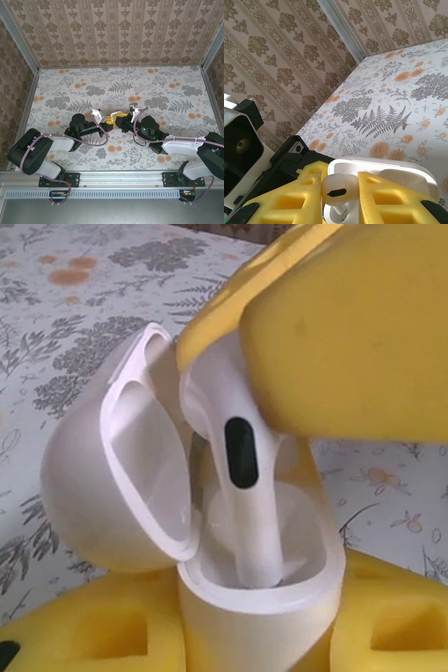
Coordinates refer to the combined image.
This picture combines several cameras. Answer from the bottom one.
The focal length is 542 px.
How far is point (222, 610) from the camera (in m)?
0.060
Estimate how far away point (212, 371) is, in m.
0.062
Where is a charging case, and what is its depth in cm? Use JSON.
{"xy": [257, 629], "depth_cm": 6.0}
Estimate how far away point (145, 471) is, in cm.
6.8
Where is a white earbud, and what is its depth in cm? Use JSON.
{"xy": [241, 455], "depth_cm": 6.0}
